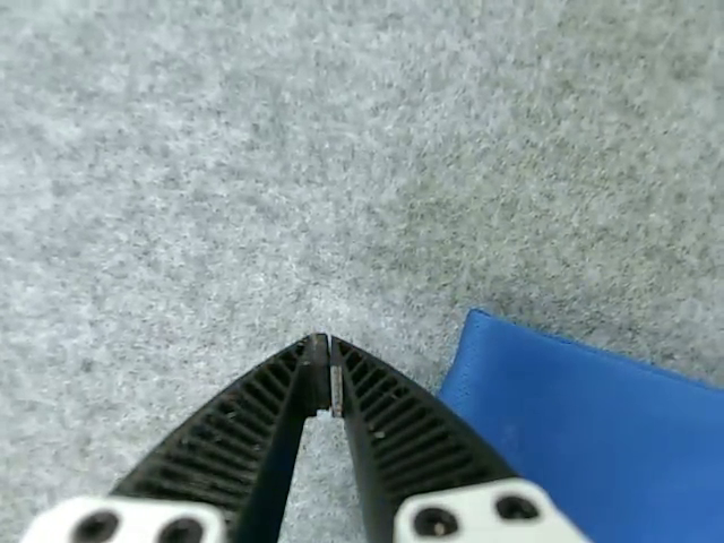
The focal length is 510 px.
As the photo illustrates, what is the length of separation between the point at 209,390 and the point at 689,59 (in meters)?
0.16

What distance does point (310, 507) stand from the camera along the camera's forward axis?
15.9cm

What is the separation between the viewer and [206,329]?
153mm

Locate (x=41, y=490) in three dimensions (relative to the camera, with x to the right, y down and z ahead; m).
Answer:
(-0.097, 0.071, 0.164)

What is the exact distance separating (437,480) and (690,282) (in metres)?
0.11

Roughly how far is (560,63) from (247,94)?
0.08 meters

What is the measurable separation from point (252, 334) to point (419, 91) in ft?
0.27

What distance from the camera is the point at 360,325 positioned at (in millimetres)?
151

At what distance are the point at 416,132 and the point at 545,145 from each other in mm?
36

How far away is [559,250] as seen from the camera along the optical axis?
14.8 cm

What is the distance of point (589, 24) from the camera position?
13.4 centimetres

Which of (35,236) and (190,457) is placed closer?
(190,457)

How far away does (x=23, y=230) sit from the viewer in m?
0.15

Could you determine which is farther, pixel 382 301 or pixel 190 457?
pixel 382 301

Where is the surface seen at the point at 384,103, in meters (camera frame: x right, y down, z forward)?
(0.010, -0.043, 0.137)

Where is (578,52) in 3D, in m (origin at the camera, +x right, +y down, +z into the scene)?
(0.061, -0.056, 0.136)

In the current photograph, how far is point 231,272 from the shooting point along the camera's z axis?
0.15 m

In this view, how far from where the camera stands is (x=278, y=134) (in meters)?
0.14

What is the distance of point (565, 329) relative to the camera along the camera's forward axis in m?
0.15

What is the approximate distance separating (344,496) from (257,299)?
0.218ft

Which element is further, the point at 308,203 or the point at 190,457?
the point at 308,203
